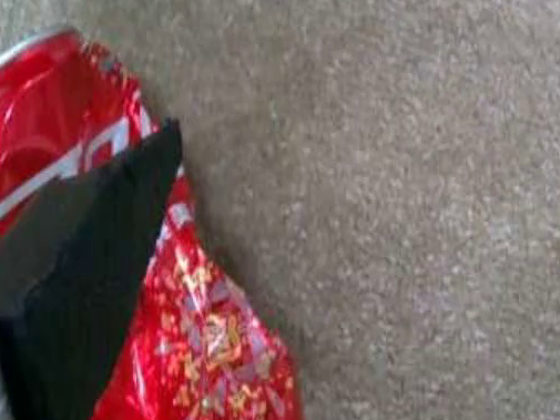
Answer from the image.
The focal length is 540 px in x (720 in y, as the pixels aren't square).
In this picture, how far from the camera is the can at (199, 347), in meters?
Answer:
0.178 m
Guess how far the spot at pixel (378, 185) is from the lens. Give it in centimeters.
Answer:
20.2 cm
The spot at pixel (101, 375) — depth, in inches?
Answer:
3.8 in
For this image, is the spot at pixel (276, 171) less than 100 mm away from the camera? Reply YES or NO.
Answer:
NO
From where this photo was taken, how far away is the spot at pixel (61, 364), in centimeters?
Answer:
8.5 cm
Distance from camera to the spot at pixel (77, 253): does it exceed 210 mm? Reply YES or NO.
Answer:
NO
